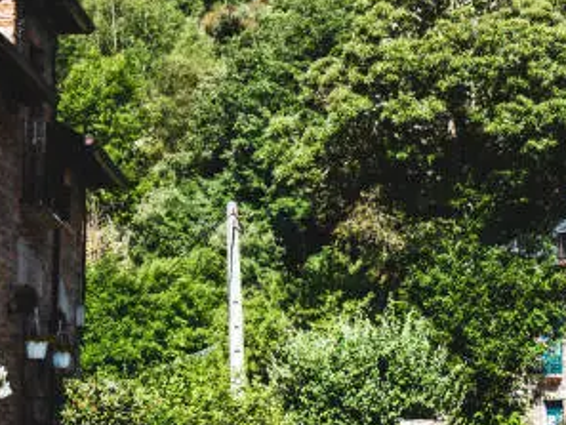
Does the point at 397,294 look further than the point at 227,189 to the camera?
No

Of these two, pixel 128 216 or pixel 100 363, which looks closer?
pixel 100 363

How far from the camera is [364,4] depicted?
4432 centimetres

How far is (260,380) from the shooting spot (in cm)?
3224

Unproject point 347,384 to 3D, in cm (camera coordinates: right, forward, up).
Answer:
(126, 2988, -334)

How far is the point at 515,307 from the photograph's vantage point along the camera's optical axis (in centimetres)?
3539

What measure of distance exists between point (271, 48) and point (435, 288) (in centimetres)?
2008

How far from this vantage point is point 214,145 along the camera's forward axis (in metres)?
56.2

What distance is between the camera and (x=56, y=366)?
2171 cm

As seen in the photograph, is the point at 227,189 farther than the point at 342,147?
Yes

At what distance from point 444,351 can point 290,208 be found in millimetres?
22280

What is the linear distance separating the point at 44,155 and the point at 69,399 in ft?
11.4

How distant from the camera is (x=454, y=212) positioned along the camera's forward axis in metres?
43.0

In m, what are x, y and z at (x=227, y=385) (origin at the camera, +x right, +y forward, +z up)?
(-0.84, 23.34, -2.62)

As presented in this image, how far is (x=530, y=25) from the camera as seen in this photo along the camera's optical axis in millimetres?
42175

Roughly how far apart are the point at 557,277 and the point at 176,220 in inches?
818

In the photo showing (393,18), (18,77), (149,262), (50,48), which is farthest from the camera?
(149,262)

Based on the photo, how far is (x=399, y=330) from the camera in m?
31.4

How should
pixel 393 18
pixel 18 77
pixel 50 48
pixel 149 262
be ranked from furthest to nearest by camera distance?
pixel 149 262 > pixel 393 18 > pixel 50 48 > pixel 18 77

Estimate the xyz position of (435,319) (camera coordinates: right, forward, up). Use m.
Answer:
(3.52, 35.45, -2.46)

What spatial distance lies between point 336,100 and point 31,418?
22.9 m

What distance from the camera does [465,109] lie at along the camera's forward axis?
42.3m

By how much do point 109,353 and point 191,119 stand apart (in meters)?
13.6
